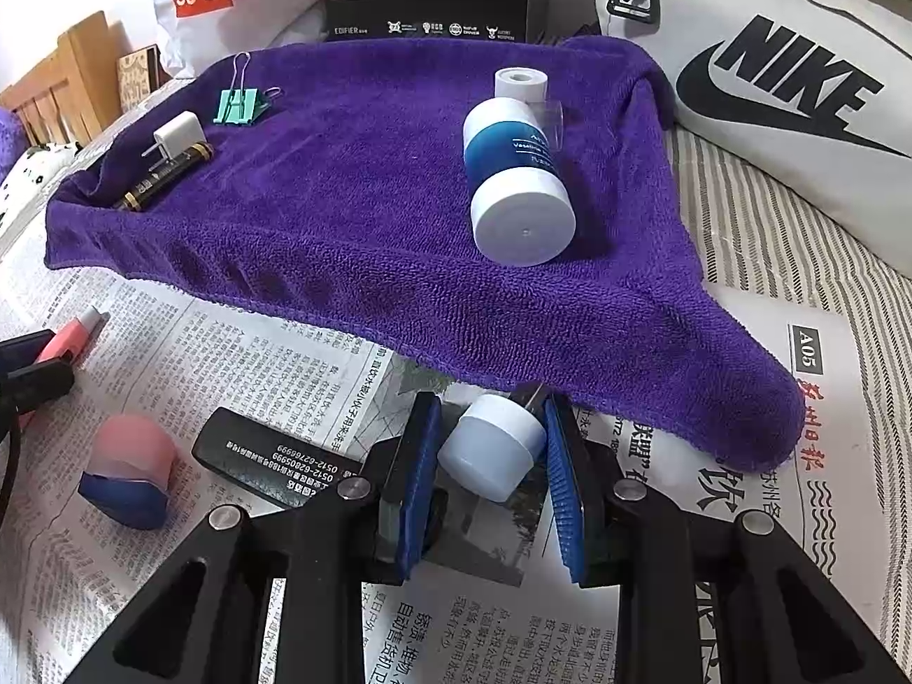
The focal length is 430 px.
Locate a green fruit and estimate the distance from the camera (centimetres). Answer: can't see any green fruit
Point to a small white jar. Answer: (x=494, y=445)
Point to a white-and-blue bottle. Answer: (x=519, y=180)
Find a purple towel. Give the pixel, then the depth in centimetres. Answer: (x=371, y=214), 18.1 cm
